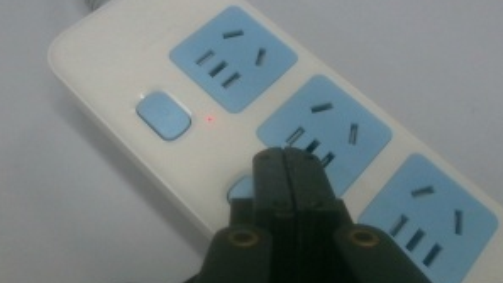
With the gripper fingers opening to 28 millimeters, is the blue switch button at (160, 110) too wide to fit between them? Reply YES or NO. NO
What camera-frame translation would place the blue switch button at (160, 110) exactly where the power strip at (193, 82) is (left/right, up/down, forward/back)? right 10 millimeters, then up 10 millimeters, then forward 5 millimeters
